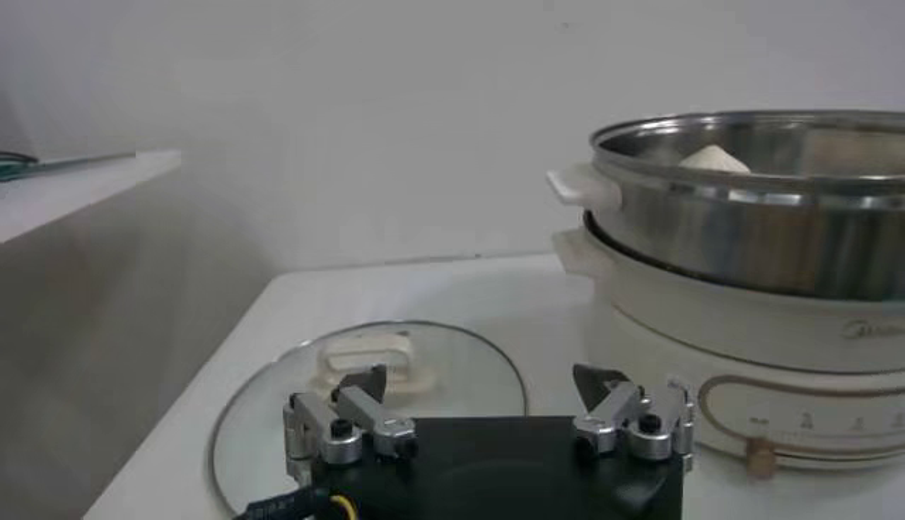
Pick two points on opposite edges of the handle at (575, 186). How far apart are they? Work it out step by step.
True size ~ 5.2 cm
Opposite edges: (552, 186), (618, 186)
Apparent size = 618 - 552 = 66 px
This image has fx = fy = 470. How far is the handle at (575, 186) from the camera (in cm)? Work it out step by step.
Distance from the camera = focal length * true size / apparent size = 470 * 5.2 / 66 = 37.0 cm
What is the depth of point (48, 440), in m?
0.856
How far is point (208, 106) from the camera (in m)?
0.643
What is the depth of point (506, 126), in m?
0.665
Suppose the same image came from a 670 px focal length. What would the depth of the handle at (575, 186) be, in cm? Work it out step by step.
Distance from the camera = focal length * true size / apparent size = 670 * 5.2 / 66 = 52.8 cm
